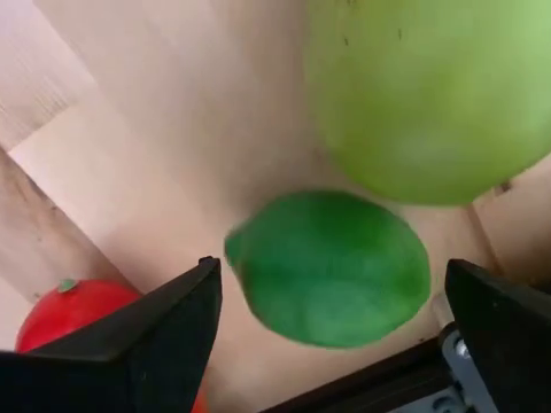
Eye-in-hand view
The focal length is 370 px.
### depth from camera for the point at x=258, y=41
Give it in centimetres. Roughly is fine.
12 centimetres

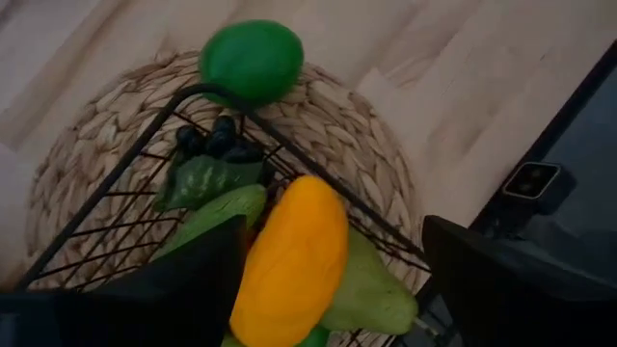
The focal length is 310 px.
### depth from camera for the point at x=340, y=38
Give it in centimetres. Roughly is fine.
31 centimetres

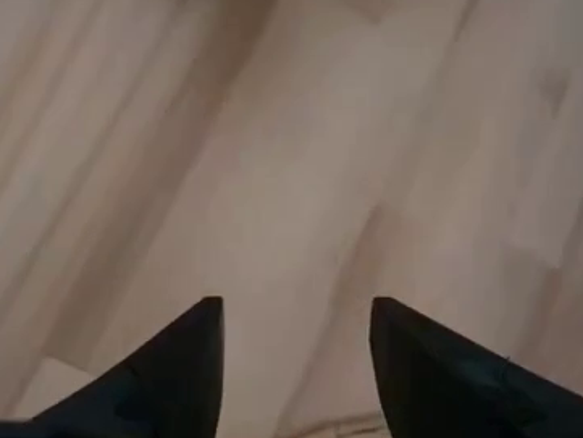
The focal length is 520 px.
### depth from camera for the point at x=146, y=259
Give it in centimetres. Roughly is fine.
29 centimetres

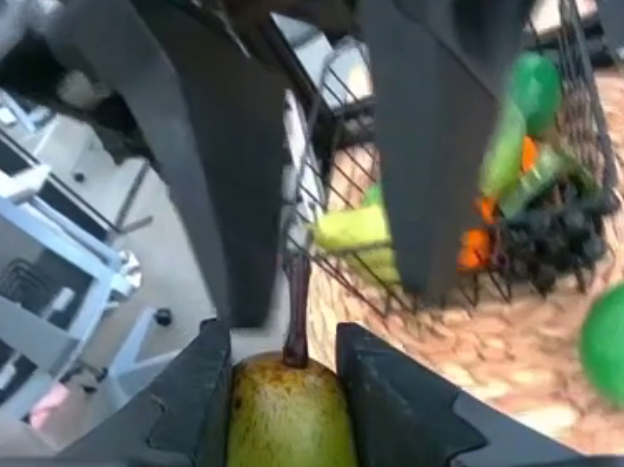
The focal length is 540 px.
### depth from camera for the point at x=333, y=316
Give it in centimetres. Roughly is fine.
52 centimetres

